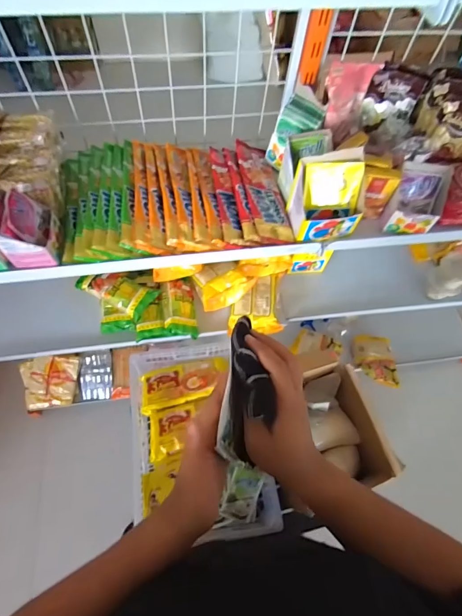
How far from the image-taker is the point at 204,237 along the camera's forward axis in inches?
24.06

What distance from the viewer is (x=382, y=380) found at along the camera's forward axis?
1278 mm

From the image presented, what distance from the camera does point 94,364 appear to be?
1.228 metres

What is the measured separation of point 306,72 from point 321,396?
0.690 metres

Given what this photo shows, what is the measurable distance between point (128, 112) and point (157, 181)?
0.544 ft

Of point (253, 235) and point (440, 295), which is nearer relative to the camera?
point (253, 235)

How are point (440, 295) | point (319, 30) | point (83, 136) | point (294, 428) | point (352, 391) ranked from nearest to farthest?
point (294, 428) < point (319, 30) < point (83, 136) < point (352, 391) < point (440, 295)

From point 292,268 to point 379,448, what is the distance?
20.32 inches

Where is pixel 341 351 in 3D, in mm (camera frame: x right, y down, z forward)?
(422, 166, 1343)

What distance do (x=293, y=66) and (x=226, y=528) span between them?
958 mm

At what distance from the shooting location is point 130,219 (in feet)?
2.012

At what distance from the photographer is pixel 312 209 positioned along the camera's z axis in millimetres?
626

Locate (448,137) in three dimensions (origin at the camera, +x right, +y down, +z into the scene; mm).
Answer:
(415, -325, 666)

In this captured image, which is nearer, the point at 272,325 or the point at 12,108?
the point at 12,108

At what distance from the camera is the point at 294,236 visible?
657 mm

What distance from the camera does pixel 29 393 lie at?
3.885 ft

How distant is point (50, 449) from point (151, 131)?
1.196m

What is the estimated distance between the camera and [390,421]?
2322 millimetres

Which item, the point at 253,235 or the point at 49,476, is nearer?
the point at 253,235

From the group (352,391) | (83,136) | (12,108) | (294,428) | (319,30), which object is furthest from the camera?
(352,391)

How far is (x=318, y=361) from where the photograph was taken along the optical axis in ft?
3.516

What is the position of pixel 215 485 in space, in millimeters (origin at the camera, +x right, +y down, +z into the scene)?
(-13, 156, 308)

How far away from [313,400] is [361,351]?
1.753 feet
